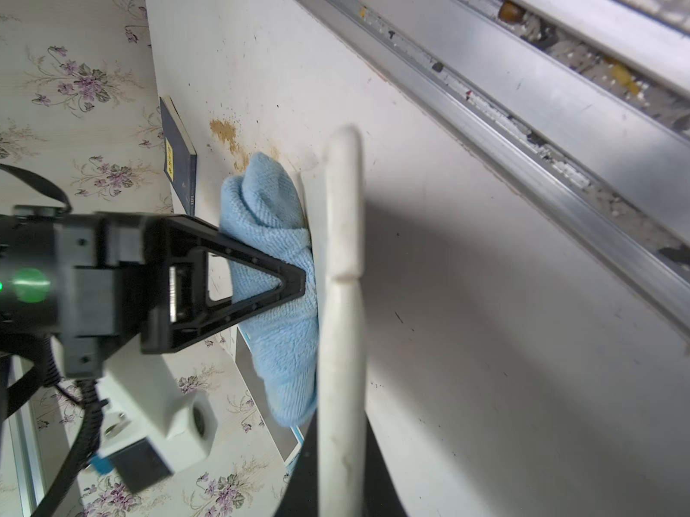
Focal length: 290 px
the point at x=556, y=144 z distance from camera: 0.118 metres.
the cloth at x=272, y=224 or the point at x=358, y=496 farther away: The cloth at x=272, y=224.
the cloth at x=272, y=224 to the point at x=117, y=373 straight line: 0.095 metres.
the point at x=358, y=496 to the point at x=556, y=144 dist: 0.135 metres.
camera depth of the point at x=685, y=408: 0.113 metres.
the point at x=525, y=424 distance from lens: 0.165 metres.
Euclidean the point at x=571, y=297–the point at x=525, y=424: 0.080 metres.
measured depth of the point at x=571, y=297: 0.130 metres.
